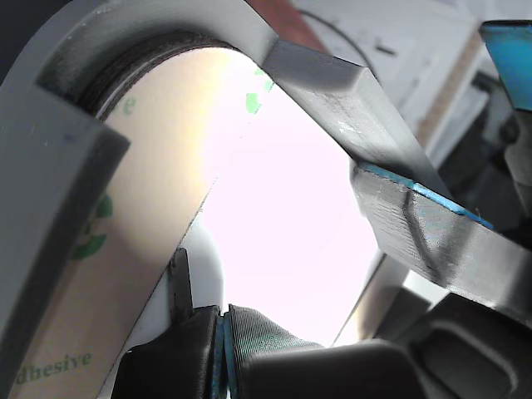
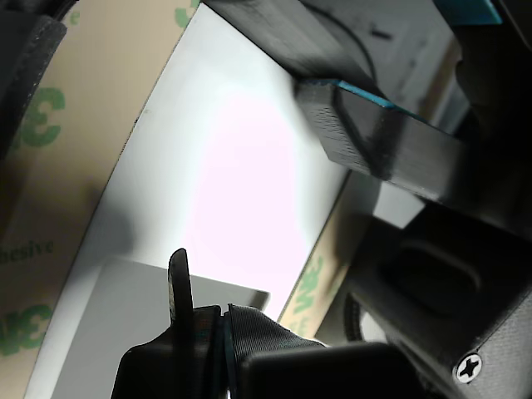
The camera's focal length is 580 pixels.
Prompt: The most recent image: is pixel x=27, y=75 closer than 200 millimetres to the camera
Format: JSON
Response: {"answer": true}

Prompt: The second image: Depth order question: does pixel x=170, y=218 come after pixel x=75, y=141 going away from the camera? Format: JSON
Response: {"answer": true}

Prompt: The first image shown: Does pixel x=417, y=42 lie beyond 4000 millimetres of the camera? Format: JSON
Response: {"answer": false}

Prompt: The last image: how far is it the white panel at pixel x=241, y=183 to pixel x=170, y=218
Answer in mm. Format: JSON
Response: {"answer_mm": 26}

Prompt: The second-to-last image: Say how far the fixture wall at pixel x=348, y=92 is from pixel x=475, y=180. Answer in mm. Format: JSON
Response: {"answer_mm": 2249}

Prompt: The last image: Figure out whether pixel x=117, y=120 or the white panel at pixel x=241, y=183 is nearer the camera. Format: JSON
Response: {"answer": "pixel x=117, y=120"}

